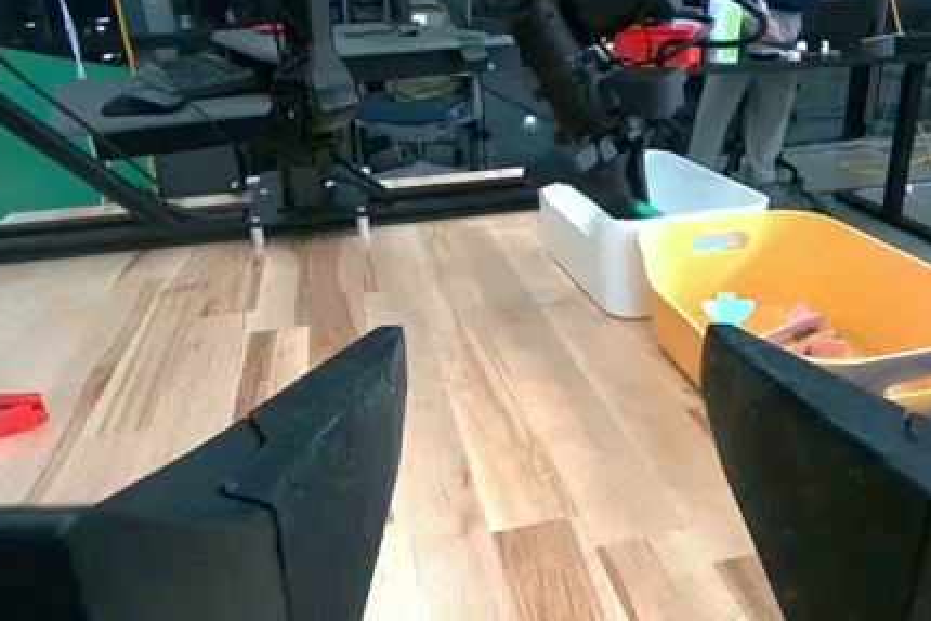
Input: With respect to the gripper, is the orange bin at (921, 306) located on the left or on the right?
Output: right
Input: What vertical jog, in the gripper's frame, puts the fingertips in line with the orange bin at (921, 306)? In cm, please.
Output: 13 cm down
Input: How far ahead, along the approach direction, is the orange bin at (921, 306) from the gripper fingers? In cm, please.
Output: 27 cm
